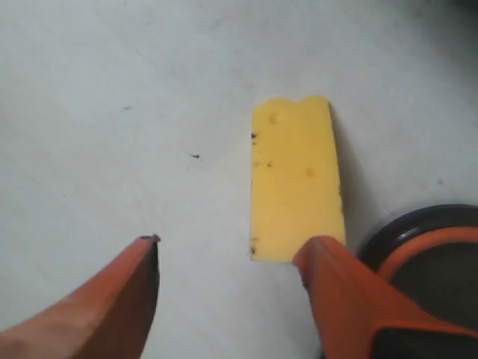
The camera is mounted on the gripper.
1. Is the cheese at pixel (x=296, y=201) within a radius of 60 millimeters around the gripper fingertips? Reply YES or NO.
YES
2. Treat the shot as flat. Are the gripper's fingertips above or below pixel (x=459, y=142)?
below
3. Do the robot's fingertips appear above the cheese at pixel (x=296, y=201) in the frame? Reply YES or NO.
NO
